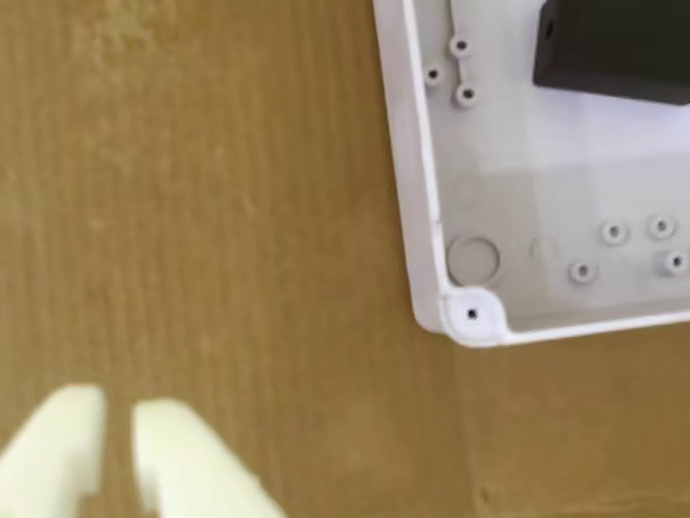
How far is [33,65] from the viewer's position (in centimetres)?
30.5

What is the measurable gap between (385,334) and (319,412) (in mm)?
23

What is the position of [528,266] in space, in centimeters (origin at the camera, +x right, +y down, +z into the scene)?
(4.1, 0.2, 29.9)

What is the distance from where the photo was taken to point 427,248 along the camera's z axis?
0.261 m

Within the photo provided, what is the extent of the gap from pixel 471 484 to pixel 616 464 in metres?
0.032

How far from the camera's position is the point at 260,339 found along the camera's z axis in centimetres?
29.5

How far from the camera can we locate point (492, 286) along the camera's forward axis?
0.298m

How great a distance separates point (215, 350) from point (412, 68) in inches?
3.07

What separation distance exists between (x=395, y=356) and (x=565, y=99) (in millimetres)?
70

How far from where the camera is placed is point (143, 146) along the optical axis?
302 millimetres

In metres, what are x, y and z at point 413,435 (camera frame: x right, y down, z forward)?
(0.015, 0.039, 0.294)

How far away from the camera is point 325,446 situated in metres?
0.293

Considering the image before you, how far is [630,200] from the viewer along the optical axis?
0.302 m

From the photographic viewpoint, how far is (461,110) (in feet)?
0.997
